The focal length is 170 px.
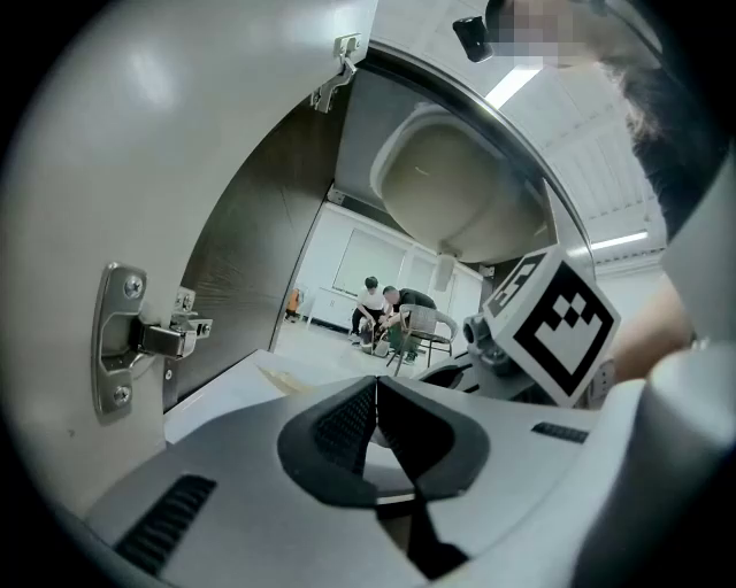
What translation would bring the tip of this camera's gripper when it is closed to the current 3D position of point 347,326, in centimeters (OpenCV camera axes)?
(-47.6, 61.1, 336.3)

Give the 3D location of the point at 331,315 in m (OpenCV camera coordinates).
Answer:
(-0.782, 0.424, 3.407)

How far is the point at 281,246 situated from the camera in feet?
0.940

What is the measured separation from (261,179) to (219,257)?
0.090 m

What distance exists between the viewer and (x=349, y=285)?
4.082 metres

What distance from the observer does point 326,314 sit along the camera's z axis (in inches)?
133.11

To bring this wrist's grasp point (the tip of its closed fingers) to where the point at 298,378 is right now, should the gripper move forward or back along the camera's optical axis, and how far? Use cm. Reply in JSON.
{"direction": "forward", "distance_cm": 15.9}

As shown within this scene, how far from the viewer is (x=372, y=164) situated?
0.419 metres

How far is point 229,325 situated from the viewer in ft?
0.587

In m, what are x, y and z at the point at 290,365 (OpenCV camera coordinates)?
(-0.156, 0.140, 0.306)

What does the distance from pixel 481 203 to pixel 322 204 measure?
435 mm

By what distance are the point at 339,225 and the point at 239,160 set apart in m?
4.347

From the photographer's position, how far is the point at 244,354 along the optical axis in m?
0.248

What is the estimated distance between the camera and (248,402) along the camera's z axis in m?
0.154

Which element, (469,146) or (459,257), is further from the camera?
(459,257)

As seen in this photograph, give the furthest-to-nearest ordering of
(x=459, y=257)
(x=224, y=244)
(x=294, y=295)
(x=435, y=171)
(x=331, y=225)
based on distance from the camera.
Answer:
(x=331, y=225), (x=294, y=295), (x=459, y=257), (x=435, y=171), (x=224, y=244)

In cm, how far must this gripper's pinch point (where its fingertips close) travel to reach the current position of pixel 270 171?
22.6

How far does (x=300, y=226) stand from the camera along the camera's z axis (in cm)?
36.7

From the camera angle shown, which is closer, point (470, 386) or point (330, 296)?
point (470, 386)

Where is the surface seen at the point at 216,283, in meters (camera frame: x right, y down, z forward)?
(-0.146, -0.010, 0.133)

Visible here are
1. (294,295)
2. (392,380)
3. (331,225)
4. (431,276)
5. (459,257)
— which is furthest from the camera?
(431,276)

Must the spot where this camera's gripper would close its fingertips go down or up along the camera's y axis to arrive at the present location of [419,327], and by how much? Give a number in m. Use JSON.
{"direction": "down", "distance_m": 0.254}

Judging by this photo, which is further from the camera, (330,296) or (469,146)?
(330,296)

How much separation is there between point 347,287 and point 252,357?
3825 mm

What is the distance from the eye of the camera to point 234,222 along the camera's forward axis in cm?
12.9

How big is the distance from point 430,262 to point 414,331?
3.715 metres

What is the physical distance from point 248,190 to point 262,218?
5.6 cm
